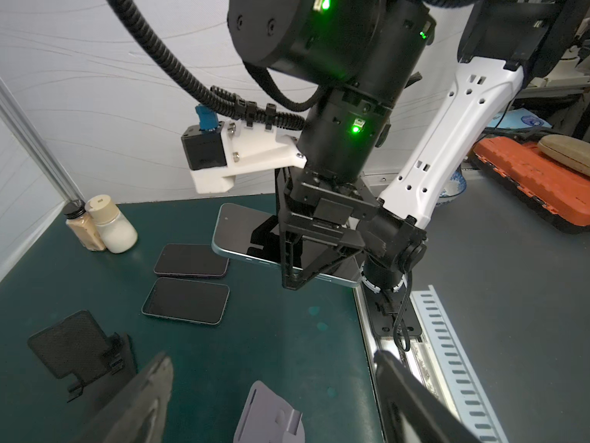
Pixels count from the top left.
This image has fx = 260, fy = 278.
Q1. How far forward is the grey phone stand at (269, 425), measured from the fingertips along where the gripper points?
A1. ~87 millimetres

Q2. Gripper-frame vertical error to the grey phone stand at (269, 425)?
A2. 209 millimetres down

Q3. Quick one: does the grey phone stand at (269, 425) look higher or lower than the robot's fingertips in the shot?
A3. lower

